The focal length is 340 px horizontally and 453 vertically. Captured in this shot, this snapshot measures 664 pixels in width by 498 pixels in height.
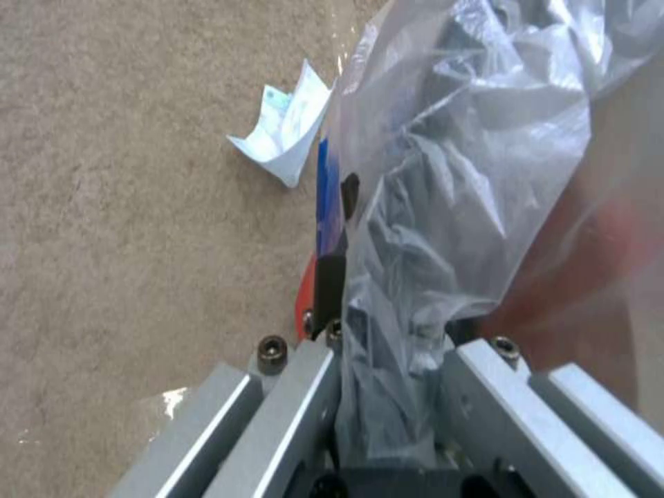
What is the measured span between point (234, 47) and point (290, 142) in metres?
0.132

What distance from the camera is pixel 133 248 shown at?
0.327 metres

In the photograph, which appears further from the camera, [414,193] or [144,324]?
[144,324]

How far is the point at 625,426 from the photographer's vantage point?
0.222 feet

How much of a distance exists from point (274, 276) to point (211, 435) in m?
0.285

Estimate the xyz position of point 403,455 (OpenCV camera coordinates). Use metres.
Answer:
(0.019, 0.042, 0.090)

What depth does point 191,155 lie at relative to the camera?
14.20 inches

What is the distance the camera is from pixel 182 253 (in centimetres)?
33.7

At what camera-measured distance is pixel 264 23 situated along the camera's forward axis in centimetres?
41.8

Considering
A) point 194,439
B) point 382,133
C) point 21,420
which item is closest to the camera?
point 194,439

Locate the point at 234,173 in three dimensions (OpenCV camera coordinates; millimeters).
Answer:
(-107, -60, 367)

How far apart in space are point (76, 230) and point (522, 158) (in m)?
0.376

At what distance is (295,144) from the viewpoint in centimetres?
32.2

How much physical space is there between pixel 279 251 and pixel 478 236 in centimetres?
28.8

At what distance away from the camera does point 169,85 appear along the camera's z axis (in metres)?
0.373

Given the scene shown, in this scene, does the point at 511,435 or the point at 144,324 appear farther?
the point at 144,324

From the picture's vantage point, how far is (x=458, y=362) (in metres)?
0.085

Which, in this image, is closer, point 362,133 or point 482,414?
point 482,414

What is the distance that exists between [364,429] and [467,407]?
2.6cm

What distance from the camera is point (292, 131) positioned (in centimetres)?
35.1

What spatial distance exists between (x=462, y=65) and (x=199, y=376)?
0.308 metres

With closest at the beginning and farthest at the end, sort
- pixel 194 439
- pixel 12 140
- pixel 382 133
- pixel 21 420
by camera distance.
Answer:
1. pixel 194 439
2. pixel 382 133
3. pixel 21 420
4. pixel 12 140

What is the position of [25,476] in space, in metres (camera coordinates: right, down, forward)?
(-0.249, 0.140, 0.271)
